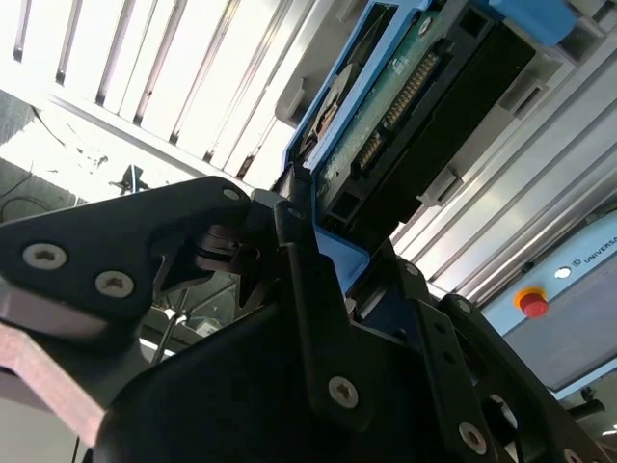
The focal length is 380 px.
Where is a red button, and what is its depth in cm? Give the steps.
Location: (532, 304)
Edge pixels: (534, 293), (534, 317)
Apparent span = 317 - 293 = 24 px
Real span ≈ 2.9 cm
Depth = focal length · real span / apparent span = 380 · 2.9 / 24 = 45.9 cm
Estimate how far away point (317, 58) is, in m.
0.354
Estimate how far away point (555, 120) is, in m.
0.384
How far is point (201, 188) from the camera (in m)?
0.104
